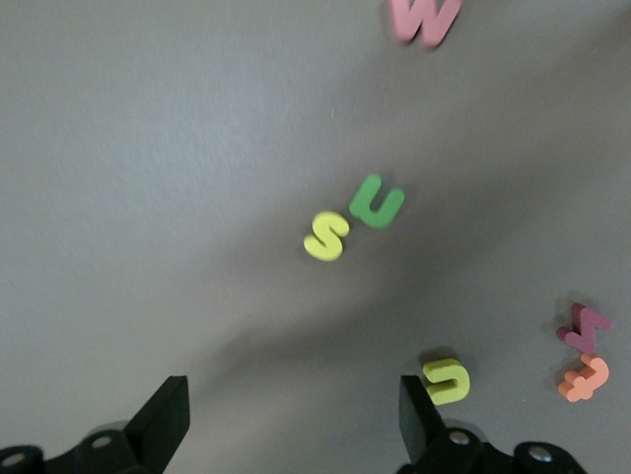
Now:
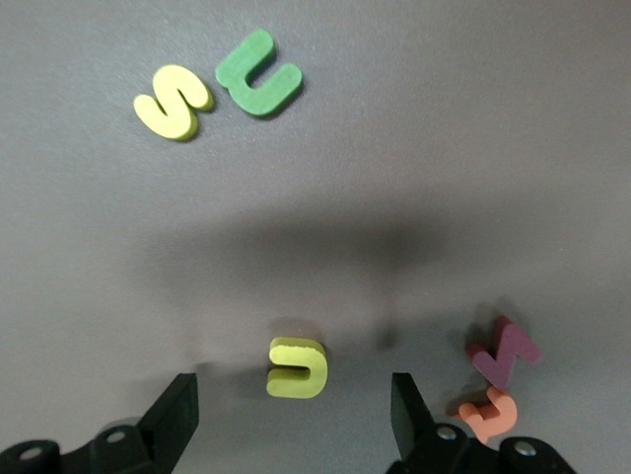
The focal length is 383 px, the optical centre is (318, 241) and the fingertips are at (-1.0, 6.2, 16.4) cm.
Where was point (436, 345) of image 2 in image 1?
[533, 335]
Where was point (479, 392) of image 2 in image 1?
[575, 360]
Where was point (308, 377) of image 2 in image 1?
[456, 385]
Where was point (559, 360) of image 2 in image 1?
[625, 322]
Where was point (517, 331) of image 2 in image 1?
[589, 311]
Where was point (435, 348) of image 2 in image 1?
[533, 338]
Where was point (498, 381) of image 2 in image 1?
[587, 349]
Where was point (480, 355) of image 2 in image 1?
[569, 335]
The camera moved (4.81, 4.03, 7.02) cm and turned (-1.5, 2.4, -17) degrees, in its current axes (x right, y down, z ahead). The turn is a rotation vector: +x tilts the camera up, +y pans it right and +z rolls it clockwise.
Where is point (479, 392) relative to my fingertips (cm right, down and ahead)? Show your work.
Match in image 1: (575, 360)
Lens distortion: small
Without the rotation = (575, 360) rotated by (1.5, -2.4, 17) degrees = (508, 411)
Shift in x = 508 - 479 = 29 px
Pixels from centre = 508 - 318 = 190 px
Depth = (focal length × move right - pixels from centre × move ahead) / shift = (383 × 4.81 - 190 × 7.02) / 29 = (1842.23 - 1333.8) / 29 = 508.43 / 29 = 17.5 cm
Right of the camera = (x - centre x) × depth / focal length = (479 - 318) × 17.5 / 383 = 7.4 cm
Down from the camera = (y - centre y) × depth / focal length = (392 - 241) × 17.5 / 383 = 6.9 cm
Offset = (right, down, depth) - fingertips = (7.4, 6.9, 17.5) - (-1.0, 6.2, 16.4) = (8.4, 0.7, 1.1) cm
Between the fingers? no
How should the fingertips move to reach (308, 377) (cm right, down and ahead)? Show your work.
Match in image 1: (456, 385)
Lens distortion: small
Without the rotation = (456, 385) rotated by (1.5, -2.4, 17) degrees = (392, 403)
Shift in x = 392 - 308 = 84 px
Pixels from centre = 392 - 318 = 74 px
Depth = (focal length × move right - pixels from centre × move ahead) / shift = (383 × 4.81 - 74 × 7.02) / 84 = (1842.23 - 519.48) / 84 = 1322.75 / 84 = 15.7 cm
Right of the camera = (x - centre x) × depth / focal length = (308 - 318) × 15.7 / 383 = -0.4 cm
Down from the camera = (y - centre y) × depth / focal length = (377 - 241) × 15.7 / 383 = 5.6 cm
Offset = (right, down, depth) - fingertips = (-0.4, 5.6, 15.7) - (-1.0, 6.2, 16.4) = (0.6, -0.6, -0.7) cm
Between the fingers? yes
